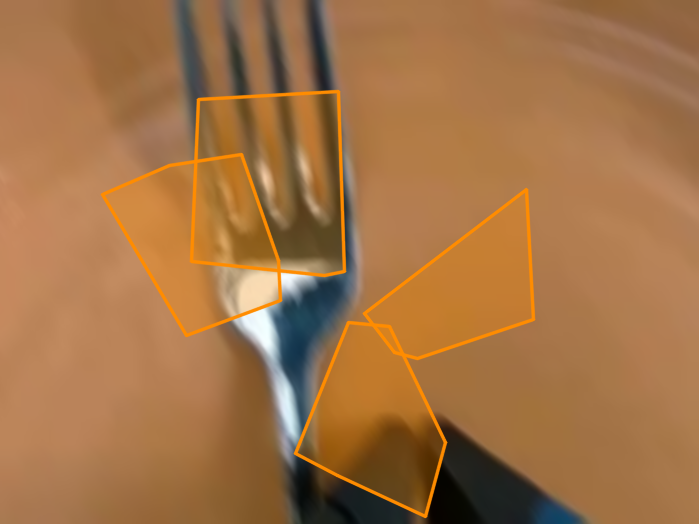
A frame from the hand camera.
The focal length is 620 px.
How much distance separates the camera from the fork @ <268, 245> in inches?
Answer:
3.6 inches
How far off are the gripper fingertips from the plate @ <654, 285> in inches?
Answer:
1.8 inches
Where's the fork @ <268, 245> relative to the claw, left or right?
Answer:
Left
